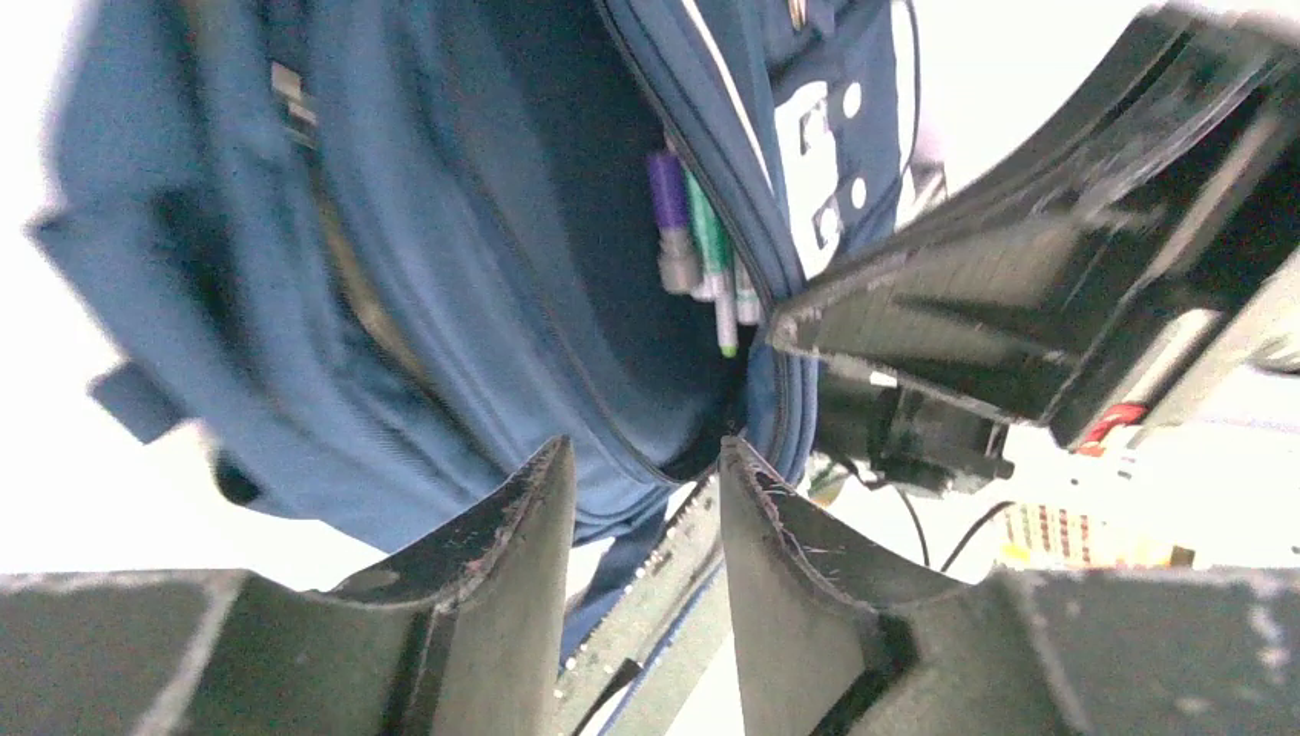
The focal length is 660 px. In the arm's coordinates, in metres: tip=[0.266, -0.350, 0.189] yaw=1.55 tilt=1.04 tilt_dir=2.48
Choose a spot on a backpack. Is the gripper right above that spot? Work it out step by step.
Backpack: pixel (350, 236)
Spot straight below the gripper: (451, 403)
Offset right in the picture ≈ -0.030 m
Offset up in the picture ≈ 0.051 m
Picture right, in the arm's axes = (cos(yaw), sin(yaw)) = (cos(1.55), sin(1.55)) = (0.021, 1.000)
Picture up, in the arm's axes = (-sin(yaw), cos(yaw)) = (-1.000, 0.021)
Move = offset right × picture right + offset up × picture up = -0.030 × (0.021, 1.000) + 0.051 × (-1.000, 0.021) = (-0.052, -0.029) m
New position = tip + move = (0.266, -0.350) + (-0.052, -0.029) = (0.214, -0.379) m
Length of the move = √((-0.052)² + (-0.029)²) = 0.060 m
Lined up (within 0.02 m)? 0.060 ≥ 0.02, so no
